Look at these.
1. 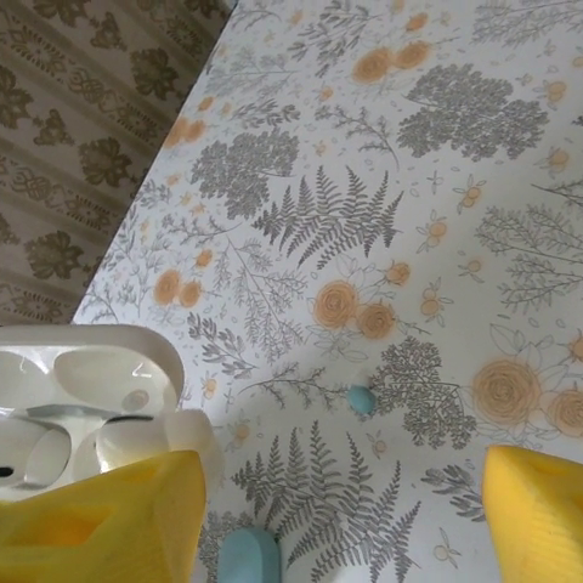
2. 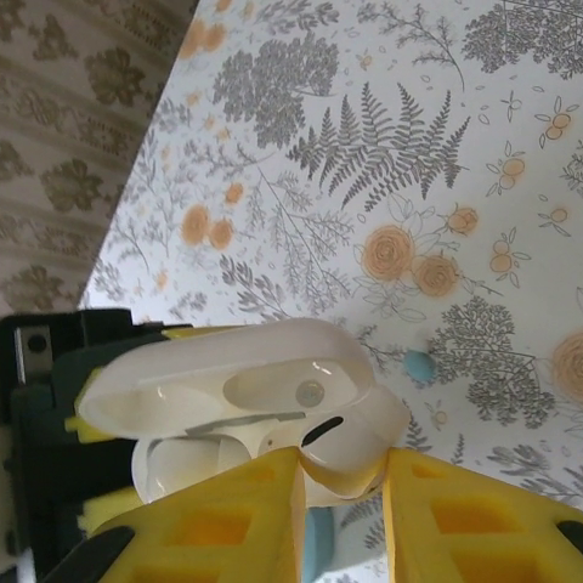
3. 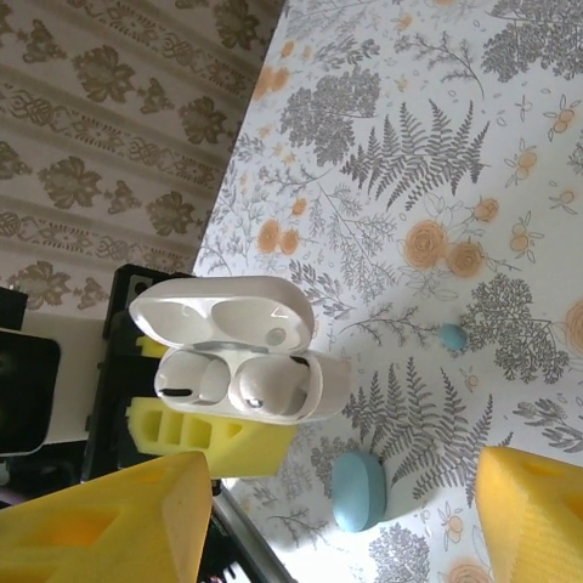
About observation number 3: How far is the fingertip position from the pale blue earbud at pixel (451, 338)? Approximately 10.4 in
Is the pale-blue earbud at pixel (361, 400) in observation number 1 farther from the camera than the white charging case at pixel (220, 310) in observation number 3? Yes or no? Yes
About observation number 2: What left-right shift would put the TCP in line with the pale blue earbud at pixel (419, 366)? Right: 2.0 in
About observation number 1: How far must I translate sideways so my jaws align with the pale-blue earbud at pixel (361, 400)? Right: 0.7 in
